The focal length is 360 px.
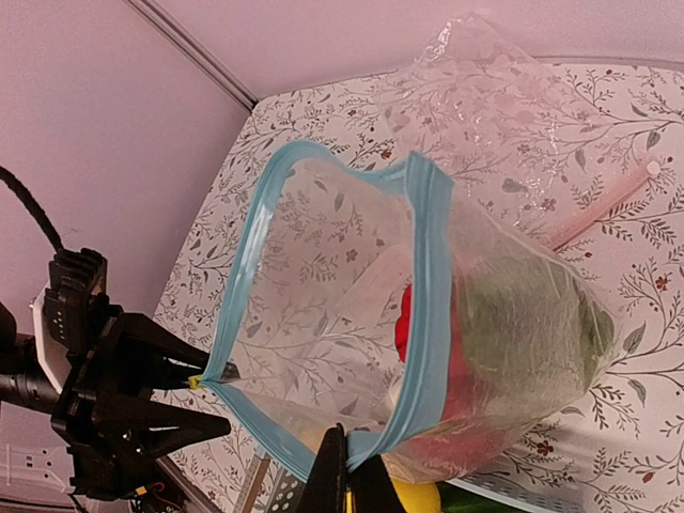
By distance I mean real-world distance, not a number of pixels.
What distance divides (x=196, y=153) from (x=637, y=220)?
77.1 centimetres

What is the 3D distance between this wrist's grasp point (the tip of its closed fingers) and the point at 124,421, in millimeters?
140

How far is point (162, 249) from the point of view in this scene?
0.68m

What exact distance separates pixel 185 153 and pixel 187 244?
0.20 meters

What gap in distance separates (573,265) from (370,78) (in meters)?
0.45

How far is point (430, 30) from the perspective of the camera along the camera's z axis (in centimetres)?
46.4

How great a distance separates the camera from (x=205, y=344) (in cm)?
51.8

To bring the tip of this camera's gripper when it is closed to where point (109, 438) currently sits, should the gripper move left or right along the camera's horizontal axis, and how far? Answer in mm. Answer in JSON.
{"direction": "left", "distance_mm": 134}

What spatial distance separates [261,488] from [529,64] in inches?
23.79

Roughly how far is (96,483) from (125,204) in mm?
488

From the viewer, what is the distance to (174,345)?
21.1cm

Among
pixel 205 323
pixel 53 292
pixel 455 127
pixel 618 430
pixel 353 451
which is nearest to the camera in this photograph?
pixel 353 451

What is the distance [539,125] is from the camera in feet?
1.22

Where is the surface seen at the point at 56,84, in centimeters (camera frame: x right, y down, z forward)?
(-50.3, -29.6, 45.1)

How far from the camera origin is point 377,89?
0.55 m

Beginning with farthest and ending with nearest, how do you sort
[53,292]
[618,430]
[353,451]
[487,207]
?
[487,207] → [618,430] → [53,292] → [353,451]

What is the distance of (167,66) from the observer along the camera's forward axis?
0.63 m

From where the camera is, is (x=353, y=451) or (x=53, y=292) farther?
(x=53, y=292)

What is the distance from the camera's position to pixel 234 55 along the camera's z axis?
65.4 cm

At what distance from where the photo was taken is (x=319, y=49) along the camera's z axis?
1.904 ft

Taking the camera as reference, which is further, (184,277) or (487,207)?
(184,277)

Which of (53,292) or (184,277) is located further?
(184,277)

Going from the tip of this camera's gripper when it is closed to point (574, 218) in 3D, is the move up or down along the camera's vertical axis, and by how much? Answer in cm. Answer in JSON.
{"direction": "up", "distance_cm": 8.7}

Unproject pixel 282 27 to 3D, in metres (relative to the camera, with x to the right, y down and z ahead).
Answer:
(-0.107, -0.398, 0.549)

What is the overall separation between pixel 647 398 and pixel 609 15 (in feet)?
1.45

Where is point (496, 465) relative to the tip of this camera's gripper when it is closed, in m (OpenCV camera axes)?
(0.133, 0.133, 0.170)

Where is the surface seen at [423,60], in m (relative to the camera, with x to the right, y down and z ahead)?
(0.114, -0.274, 0.458)
